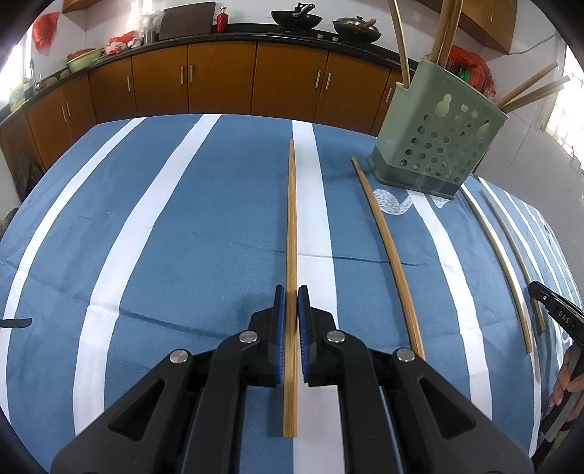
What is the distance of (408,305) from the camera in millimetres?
135

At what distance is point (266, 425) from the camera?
0.082 meters

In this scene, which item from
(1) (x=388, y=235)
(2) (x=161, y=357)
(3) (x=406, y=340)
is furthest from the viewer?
(1) (x=388, y=235)

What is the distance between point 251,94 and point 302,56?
35.9 cm

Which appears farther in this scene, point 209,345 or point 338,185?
point 338,185

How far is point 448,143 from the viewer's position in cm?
18.2

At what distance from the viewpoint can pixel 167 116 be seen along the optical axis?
0.889 feet

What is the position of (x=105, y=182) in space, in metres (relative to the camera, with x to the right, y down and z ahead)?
(-0.191, -0.056, 0.168)

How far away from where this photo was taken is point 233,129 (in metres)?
0.255

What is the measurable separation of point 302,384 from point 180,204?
15.5cm

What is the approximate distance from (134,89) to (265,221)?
4.823 feet

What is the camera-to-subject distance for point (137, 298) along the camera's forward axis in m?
0.111

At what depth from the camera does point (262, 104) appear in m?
1.124

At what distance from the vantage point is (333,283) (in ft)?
0.464

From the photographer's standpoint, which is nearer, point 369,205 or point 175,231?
point 175,231

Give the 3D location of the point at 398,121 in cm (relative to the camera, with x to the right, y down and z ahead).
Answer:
(10.7, -11.6, 18.6)

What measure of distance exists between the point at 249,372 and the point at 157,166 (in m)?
0.210

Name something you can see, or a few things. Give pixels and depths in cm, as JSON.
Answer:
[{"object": "bench", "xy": [182, 237], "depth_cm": 14.5}, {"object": "green holder", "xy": [436, 145], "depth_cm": 18.7}]
